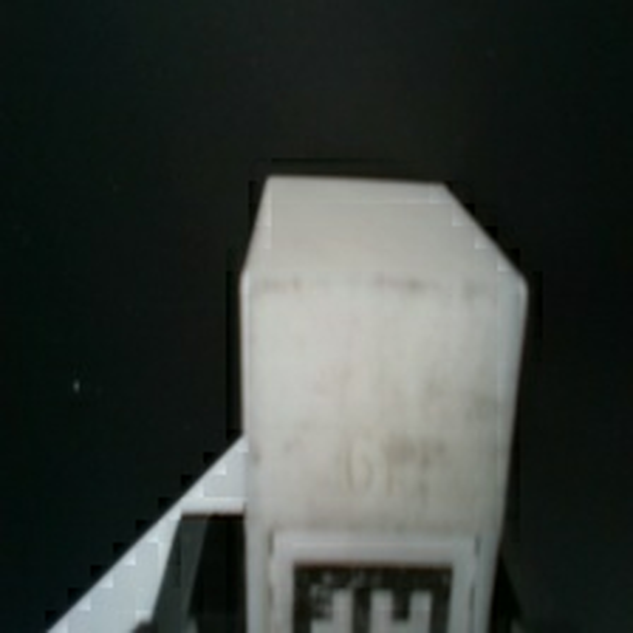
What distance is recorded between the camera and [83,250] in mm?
101

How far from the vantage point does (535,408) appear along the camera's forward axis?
80 millimetres

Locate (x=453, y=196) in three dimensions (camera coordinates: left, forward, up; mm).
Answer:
(-22, 75, 11)

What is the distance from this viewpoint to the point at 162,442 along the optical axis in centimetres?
10.8

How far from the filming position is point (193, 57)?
0.273ft

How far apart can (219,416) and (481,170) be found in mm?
63

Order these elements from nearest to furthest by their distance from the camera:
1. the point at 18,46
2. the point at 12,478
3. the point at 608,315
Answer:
the point at 608,315, the point at 18,46, the point at 12,478

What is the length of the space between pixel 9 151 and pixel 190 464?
5.7 centimetres

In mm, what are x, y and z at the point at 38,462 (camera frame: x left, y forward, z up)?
(78, 123, -23)

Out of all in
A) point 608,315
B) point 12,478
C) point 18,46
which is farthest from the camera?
point 12,478

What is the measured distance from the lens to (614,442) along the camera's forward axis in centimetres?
7.8

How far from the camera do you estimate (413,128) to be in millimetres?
75

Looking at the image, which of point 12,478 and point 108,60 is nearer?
point 108,60

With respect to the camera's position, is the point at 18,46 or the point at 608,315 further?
the point at 18,46

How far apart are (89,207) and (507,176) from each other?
0.085 metres

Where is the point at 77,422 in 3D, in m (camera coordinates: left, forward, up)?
(0.062, 0.115, -0.016)

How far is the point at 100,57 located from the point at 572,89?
0.279 ft

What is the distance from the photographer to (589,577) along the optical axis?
0.278 ft

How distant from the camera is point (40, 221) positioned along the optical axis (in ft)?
0.338

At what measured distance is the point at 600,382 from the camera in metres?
0.076
